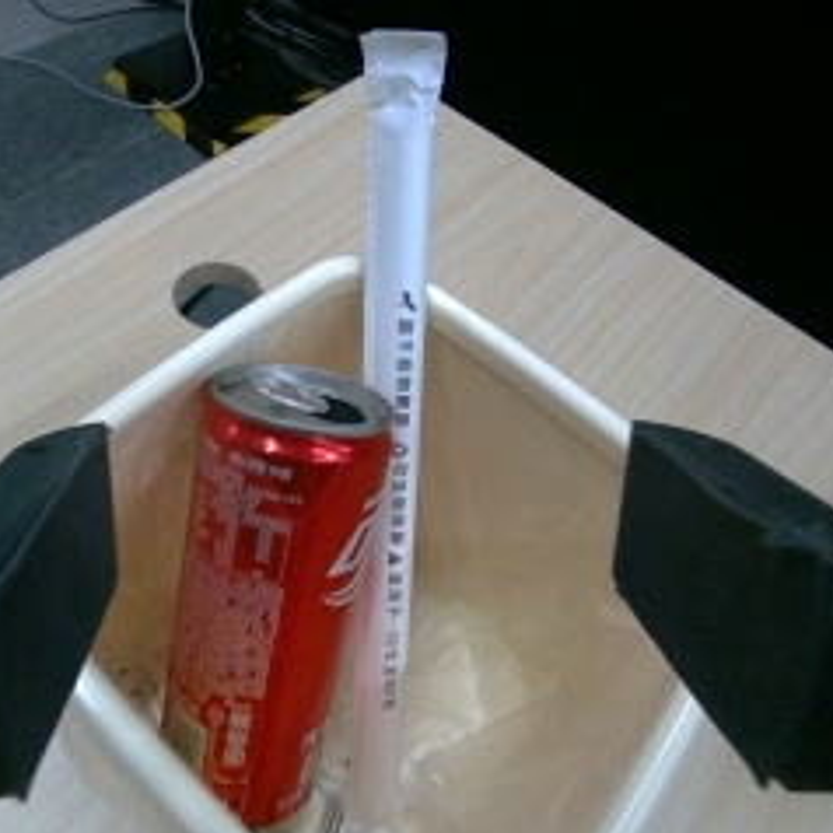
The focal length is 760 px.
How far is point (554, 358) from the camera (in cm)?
42.5
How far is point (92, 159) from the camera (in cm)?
138.8
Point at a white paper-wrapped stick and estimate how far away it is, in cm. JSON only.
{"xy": [400, 54], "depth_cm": 21.4}
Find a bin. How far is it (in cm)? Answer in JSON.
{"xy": [505, 621], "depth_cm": 31.2}
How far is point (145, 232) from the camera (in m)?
0.436
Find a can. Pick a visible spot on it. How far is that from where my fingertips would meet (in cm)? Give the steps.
Where the fingertips would meet: pixel (375, 470), depth ≈ 11.4 cm
Can: pixel (292, 439), depth ≈ 19.7 cm
Forward = object depth - fingertip depth = 19.7 - 11.4 = 8.3 cm
Right of the fingertips ≈ -1.5 cm
Down from the fingertips ≈ -0.3 cm
Distance = √(forward² + right² + down²) = √(8.3² + (-1.5)² + (-0.3)²) = 8.4 cm
